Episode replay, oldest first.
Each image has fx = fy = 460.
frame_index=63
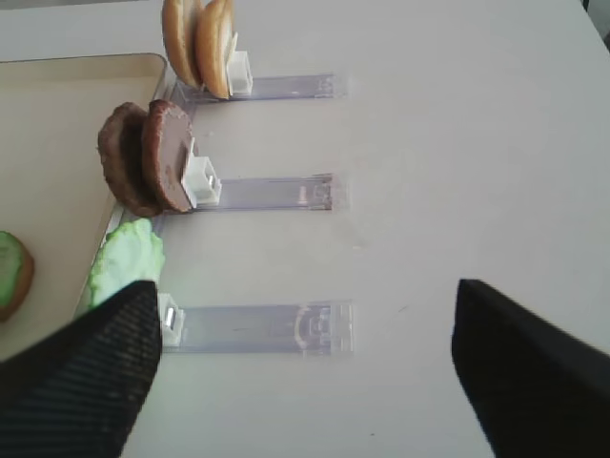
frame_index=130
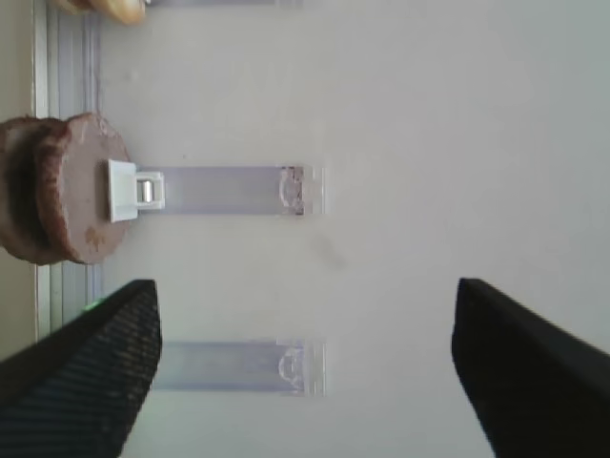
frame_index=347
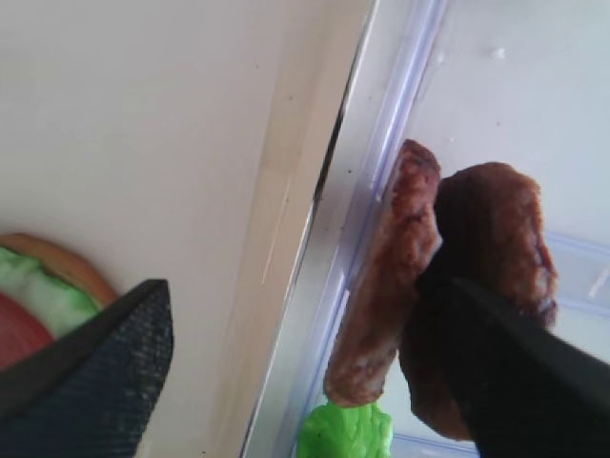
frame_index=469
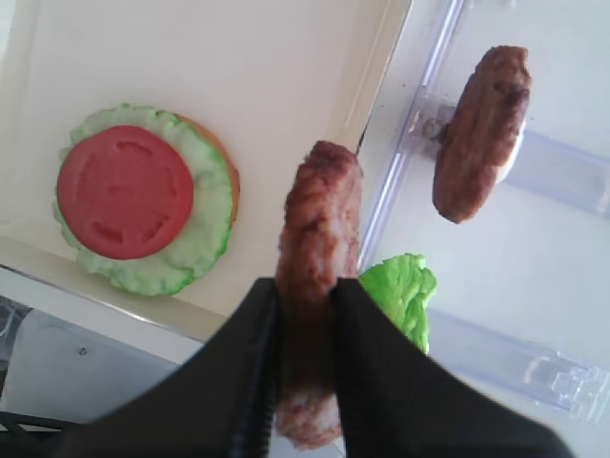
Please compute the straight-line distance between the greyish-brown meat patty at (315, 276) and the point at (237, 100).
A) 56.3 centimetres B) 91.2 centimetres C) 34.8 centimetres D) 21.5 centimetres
D) 21.5 centimetres
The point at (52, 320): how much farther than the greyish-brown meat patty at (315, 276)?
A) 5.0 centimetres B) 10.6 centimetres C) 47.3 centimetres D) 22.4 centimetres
C) 47.3 centimetres
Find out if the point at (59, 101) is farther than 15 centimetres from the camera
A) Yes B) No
A) Yes
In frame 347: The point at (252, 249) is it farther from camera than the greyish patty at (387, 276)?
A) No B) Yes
B) Yes
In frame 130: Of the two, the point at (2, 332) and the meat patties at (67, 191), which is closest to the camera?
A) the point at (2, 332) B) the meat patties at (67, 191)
B) the meat patties at (67, 191)
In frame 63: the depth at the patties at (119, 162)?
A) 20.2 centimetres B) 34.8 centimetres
B) 34.8 centimetres
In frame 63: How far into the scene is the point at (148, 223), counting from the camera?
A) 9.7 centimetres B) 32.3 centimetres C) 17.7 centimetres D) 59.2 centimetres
B) 32.3 centimetres
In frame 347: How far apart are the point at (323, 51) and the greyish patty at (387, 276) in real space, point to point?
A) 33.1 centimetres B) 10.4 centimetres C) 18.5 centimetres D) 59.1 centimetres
B) 10.4 centimetres
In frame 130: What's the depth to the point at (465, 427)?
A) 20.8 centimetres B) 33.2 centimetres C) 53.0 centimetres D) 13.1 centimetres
B) 33.2 centimetres
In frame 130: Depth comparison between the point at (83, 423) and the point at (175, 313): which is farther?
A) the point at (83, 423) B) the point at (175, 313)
B) the point at (175, 313)
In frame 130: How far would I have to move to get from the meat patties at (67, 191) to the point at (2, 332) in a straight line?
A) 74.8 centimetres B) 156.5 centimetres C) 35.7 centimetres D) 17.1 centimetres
D) 17.1 centimetres
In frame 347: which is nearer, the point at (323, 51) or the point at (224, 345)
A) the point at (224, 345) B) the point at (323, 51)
B) the point at (323, 51)
